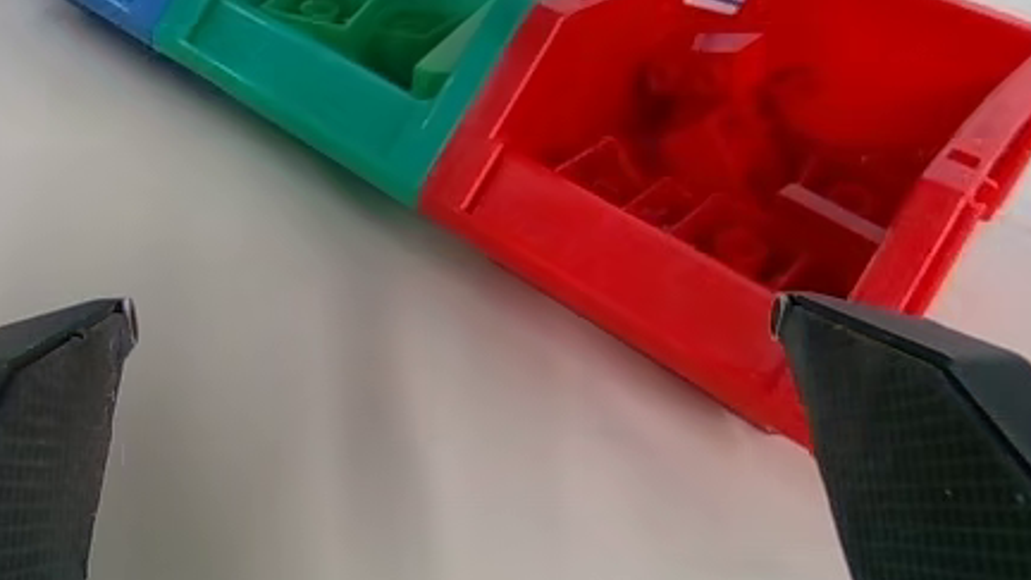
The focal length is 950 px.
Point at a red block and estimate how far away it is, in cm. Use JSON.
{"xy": [662, 187], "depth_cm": 26.9}
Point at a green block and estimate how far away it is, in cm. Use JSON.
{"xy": [349, 8], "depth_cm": 33.4}
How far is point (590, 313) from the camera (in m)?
0.251
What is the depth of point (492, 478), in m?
0.220
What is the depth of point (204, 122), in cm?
32.8
